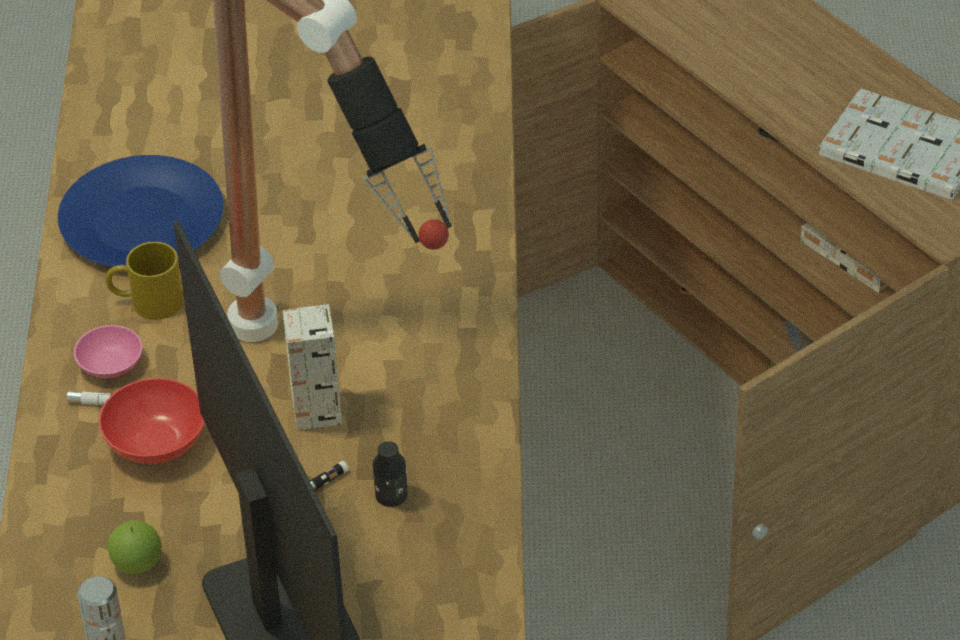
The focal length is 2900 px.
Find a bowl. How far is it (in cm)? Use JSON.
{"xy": [108, 351], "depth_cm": 441.4}
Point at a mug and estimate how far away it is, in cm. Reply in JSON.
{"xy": [151, 280], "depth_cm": 440.5}
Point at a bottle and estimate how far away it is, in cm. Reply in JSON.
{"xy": [390, 475], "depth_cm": 413.3}
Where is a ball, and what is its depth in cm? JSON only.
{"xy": [433, 234], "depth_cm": 403.8}
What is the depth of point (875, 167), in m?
4.836
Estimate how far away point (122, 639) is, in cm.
397.5
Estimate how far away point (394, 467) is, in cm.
413.2
